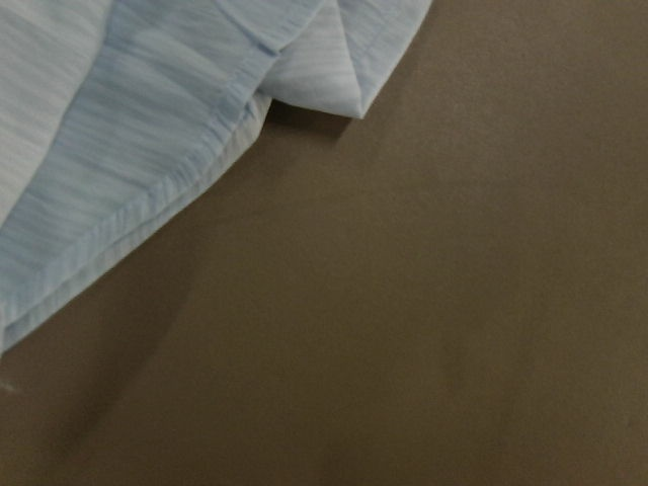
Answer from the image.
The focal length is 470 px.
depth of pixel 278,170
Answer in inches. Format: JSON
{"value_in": 7.2}
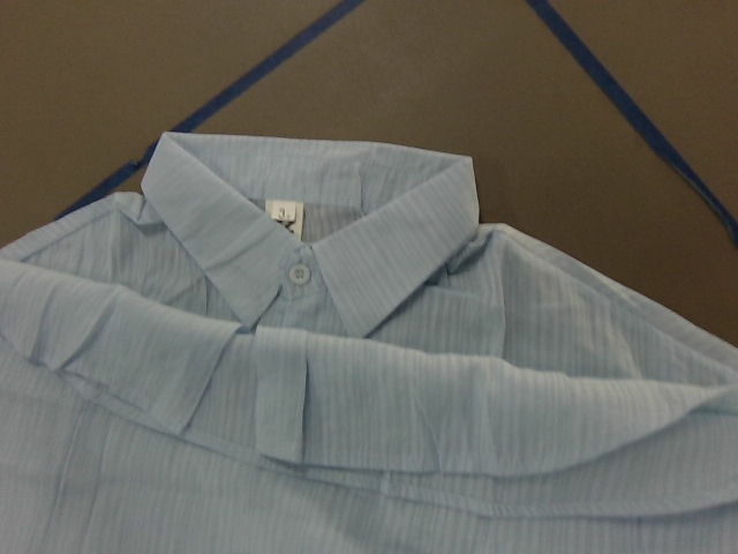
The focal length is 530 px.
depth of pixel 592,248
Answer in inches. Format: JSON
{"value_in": 11.9}
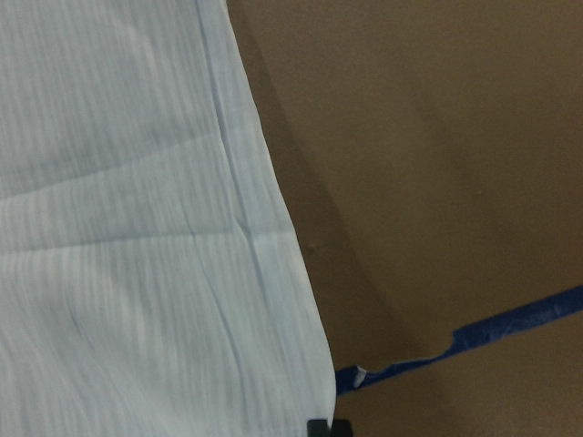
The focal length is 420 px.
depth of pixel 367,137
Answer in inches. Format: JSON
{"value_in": 7.4}
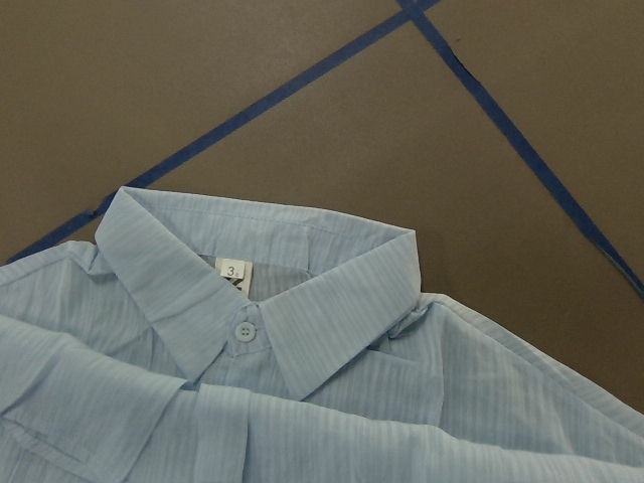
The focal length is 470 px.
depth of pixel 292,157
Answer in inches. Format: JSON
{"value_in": 12.4}
